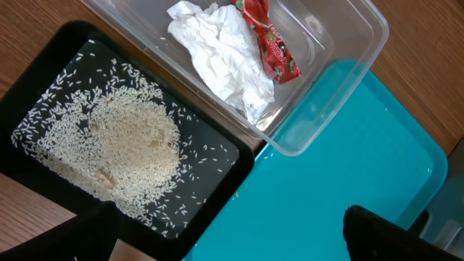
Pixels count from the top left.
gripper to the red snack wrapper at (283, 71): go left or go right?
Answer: right
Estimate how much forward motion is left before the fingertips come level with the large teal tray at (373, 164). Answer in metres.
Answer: 0.258 metres
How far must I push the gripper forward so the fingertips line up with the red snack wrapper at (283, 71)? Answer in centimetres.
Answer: 22.0 centimetres
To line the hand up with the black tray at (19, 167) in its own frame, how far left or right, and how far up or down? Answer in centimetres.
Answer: left: 26.0 centimetres; down: 9.3 centimetres
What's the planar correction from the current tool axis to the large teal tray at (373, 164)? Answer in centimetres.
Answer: right: 23.5 centimetres; down: 15.0 centimetres
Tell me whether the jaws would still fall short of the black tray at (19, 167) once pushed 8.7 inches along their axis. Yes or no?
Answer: no
